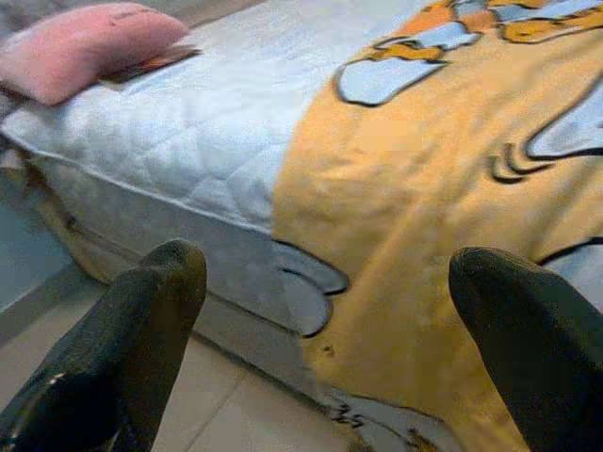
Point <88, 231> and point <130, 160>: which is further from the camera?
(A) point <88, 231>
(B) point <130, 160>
(A) point <88, 231>

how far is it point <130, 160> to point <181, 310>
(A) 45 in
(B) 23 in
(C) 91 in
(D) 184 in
(B) 23 in

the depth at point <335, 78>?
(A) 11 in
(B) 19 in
(B) 19 in

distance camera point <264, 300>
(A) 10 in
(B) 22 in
(B) 22 in

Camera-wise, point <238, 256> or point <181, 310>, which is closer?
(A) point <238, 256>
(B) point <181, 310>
(B) point <181, 310>

